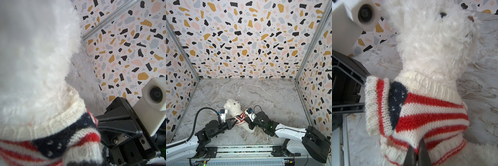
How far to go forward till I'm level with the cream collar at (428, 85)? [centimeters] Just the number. 3
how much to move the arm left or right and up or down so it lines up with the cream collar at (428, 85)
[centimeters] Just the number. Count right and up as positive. [1, 4]
